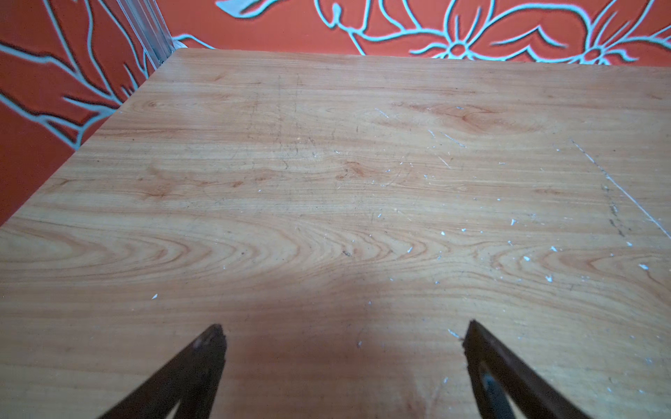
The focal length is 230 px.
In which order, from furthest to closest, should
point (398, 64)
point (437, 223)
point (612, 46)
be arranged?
point (612, 46) → point (398, 64) → point (437, 223)

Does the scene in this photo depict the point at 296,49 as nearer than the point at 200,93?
No

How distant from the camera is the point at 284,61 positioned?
373 millimetres

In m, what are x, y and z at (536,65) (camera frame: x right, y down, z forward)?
(0.315, -0.206, 0.380)

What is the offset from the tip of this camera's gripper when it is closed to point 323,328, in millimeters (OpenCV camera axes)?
(-11, 27, 59)

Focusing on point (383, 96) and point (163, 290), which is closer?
point (163, 290)

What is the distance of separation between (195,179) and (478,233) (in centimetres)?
26.0

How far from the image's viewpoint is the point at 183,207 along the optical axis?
207 mm

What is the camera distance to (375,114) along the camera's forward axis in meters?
0.294

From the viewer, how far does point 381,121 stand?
28.5 centimetres

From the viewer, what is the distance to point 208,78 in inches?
13.29

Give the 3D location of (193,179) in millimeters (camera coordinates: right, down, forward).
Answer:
(-142, -20, 226)

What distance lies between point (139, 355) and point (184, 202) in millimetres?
111

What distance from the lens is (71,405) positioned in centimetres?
12.9

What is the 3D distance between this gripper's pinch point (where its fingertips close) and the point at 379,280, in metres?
0.083

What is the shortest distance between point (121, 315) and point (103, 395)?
41mm

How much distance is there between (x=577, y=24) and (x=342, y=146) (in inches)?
17.62

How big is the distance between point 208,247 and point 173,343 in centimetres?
6.2

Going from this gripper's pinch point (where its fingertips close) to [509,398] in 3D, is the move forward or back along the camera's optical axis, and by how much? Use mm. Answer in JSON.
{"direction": "back", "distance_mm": 18}

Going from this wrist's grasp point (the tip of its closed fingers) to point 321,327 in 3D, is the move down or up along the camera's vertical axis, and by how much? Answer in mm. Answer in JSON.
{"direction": "down", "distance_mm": 26}

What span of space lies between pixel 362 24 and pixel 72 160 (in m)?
0.410

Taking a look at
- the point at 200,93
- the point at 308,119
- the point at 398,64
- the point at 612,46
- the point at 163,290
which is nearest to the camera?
the point at 163,290

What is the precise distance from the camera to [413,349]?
0.483 feet

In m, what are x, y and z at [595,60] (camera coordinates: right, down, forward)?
(0.448, -0.232, 0.413)

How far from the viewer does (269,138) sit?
0.263 m

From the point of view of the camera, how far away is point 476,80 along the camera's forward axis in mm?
346

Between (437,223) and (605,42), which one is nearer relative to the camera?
(437,223)
